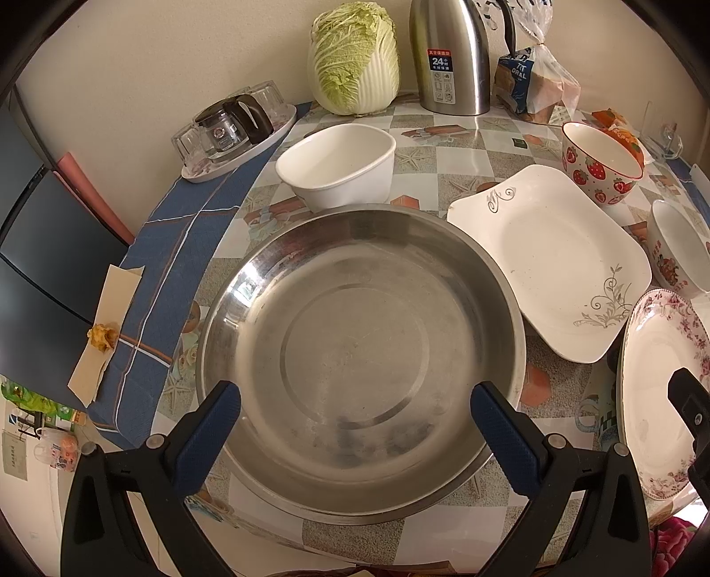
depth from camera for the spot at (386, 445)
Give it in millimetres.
157 mm
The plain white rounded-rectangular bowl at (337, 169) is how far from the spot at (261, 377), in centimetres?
23.6 cm
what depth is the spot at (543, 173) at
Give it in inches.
7.9 in
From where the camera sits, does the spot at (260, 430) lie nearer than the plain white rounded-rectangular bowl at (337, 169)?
Yes
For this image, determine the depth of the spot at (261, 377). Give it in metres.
0.200 m
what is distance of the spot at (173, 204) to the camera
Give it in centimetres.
39.8 cm
